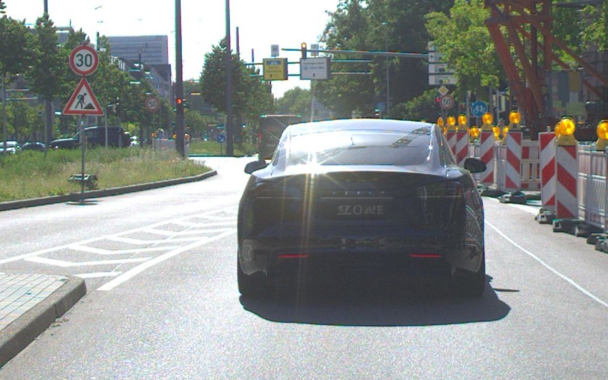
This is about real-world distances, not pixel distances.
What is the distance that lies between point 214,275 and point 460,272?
158 inches

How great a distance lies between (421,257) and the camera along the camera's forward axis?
1554cm

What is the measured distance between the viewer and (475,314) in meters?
15.2

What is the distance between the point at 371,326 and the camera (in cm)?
1447

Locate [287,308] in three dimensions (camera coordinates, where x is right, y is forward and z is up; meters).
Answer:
(-0.12, 15.76, -0.89)

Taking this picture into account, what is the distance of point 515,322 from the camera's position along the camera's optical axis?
48.1 ft

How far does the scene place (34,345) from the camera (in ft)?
42.7

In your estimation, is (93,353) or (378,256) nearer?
(93,353)

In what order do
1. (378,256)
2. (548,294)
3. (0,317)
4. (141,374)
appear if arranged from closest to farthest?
(141,374) < (0,317) < (378,256) < (548,294)

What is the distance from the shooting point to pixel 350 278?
52.1 ft

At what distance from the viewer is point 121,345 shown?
13409 millimetres

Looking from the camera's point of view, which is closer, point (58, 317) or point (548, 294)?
point (58, 317)

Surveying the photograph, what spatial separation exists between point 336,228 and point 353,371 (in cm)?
368

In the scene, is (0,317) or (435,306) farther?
(435,306)

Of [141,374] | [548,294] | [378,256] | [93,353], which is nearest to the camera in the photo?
[141,374]

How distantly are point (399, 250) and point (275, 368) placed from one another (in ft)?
10.8

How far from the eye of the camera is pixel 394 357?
1265 cm

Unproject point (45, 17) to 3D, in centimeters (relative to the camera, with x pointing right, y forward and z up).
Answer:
(-790, 6369, 522)

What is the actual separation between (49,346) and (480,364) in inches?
113

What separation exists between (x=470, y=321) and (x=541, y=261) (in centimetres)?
599

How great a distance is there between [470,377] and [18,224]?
54.6 ft

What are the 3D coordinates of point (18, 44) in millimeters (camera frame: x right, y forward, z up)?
(-8595, 62701, 4369)

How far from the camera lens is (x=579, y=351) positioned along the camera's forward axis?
1290cm
